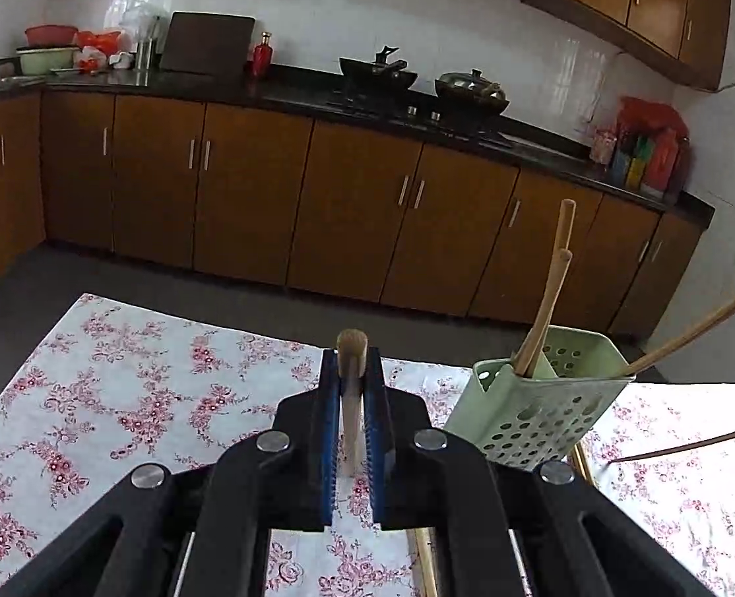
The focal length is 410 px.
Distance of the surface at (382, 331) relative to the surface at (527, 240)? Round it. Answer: Roughly 2 feet.
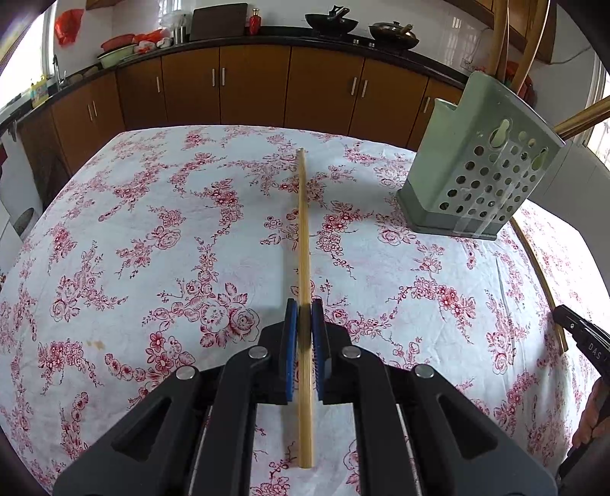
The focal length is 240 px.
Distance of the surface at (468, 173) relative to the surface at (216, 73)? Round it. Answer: Roughly 4 feet.
